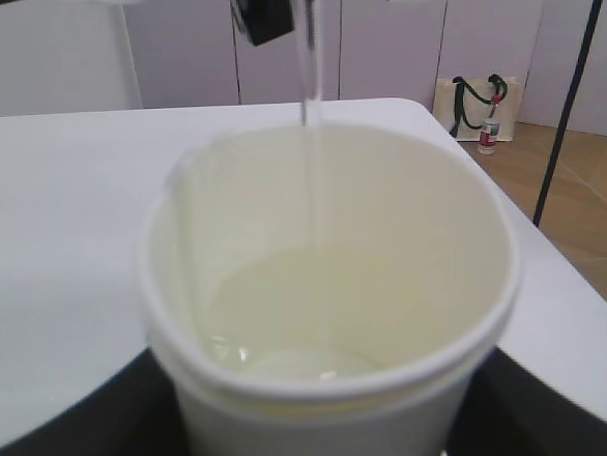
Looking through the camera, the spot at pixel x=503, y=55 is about 2.13 m away.
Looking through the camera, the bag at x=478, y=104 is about 2.17 m away.
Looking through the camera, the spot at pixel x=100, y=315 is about 0.24 m away.
